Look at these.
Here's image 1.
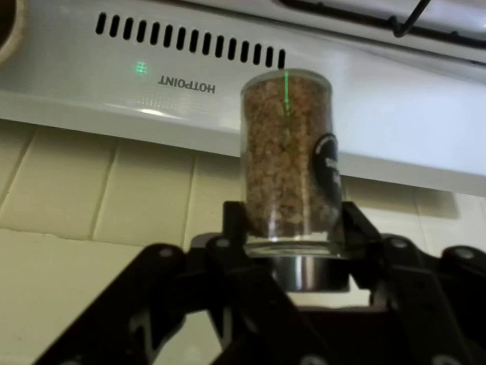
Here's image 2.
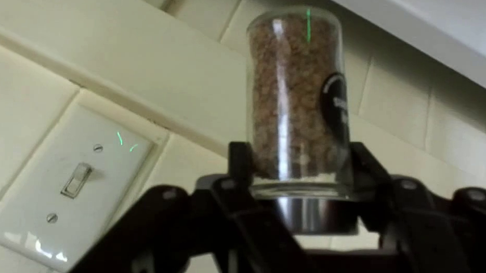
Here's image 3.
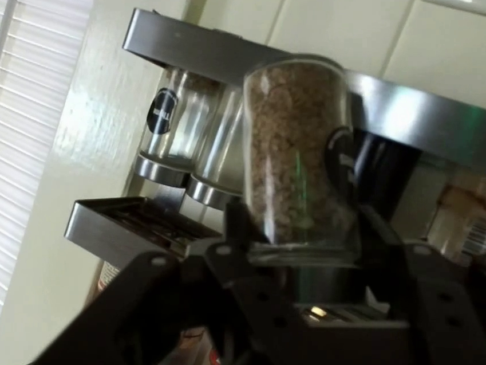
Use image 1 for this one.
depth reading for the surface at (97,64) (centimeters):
28.4
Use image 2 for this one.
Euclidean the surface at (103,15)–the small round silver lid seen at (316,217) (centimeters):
28.1
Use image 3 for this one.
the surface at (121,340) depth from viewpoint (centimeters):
8.8
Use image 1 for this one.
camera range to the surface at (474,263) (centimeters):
11.7
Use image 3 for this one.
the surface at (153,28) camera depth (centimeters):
24.3
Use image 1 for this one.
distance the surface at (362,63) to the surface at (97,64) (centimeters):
22.7
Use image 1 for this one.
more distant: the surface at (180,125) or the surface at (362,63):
surface at (362,63)
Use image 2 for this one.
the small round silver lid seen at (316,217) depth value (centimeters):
13.7
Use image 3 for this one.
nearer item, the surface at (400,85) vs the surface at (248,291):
surface at (248,291)
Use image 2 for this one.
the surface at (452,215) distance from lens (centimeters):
12.1
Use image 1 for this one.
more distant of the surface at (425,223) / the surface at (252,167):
surface at (425,223)
